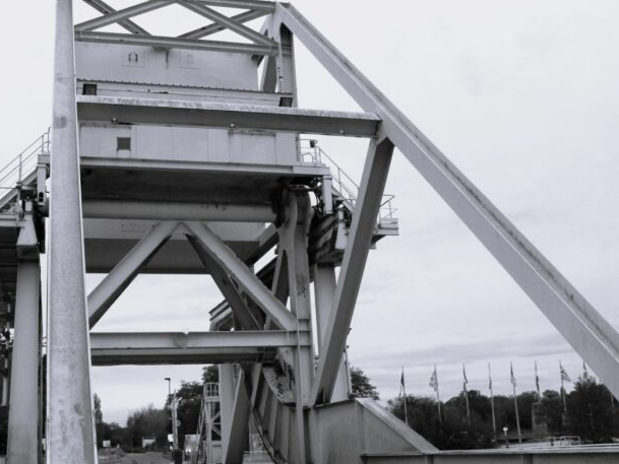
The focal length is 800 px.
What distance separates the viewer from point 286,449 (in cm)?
2343

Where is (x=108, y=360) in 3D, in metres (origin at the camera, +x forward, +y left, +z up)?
(22.45, 5.69, -3.65)

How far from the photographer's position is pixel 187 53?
79.3 feet

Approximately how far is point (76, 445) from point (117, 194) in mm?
16268

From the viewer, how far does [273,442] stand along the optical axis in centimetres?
2467

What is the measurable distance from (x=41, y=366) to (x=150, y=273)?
6.57 metres

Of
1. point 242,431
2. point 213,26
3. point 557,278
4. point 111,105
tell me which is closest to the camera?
point 557,278

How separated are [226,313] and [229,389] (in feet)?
14.4

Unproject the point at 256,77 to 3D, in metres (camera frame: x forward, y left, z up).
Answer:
(24.92, 1.64, 4.79)

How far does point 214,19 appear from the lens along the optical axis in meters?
22.8

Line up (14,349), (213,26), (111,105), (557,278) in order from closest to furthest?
(557,278) < (111,105) < (14,349) < (213,26)

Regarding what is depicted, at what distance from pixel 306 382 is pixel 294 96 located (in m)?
8.06

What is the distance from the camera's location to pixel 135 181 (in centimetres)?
2223

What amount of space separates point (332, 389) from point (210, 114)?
27.9 feet

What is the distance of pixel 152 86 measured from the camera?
73.8 feet

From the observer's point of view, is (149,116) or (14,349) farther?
(14,349)

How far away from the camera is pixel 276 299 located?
77.0 feet

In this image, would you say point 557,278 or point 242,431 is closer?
point 557,278

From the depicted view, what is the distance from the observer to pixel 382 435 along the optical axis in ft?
56.9

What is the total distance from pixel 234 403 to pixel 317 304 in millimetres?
9230

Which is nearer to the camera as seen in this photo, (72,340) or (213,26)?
(72,340)

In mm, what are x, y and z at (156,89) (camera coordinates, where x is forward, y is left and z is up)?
(22539, 4329, 4012)

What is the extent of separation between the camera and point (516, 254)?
11.1 m
